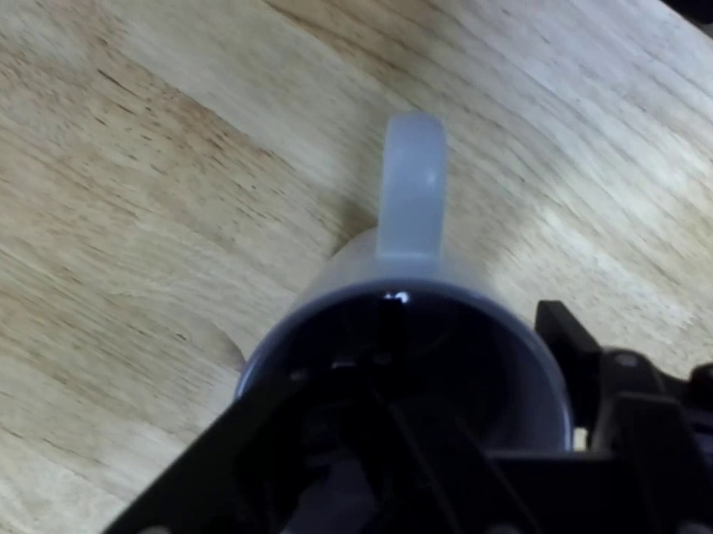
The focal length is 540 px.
[request] I'm trying to tell which is farther from the camera, the surface at (47, 469) or the surface at (694, 219).
[reply] surface at (47, 469)
[request] How far is the surface at (352, 180) beyond the surface at (325, 466) as seen from the camera? Give it in m. Leave out the unit.
[reply] 0.127
[request] Say the depth of the surface at (437, 401). Give it in m. Leave out the unit.
[reply] 0.101
[request] Tell me how far it is between the surface at (234, 187) and the surface at (694, 219). Give it in m. Leave out the unit.
[reply] 0.206
[request] How much distance separates the camera from the surface at (234, 187)? Give it in m. Leave out the unit.
[reply] 0.250
[request] Compute the depth of the surface at (388, 62) in camera coordinates. Give it in m. Leave out the unit.
[reply] 0.232
[request] Using depth, how far is the surface at (325, 466) from the surface at (437, 401)? Give it in m. Leave out the unit.
[reply] 0.033
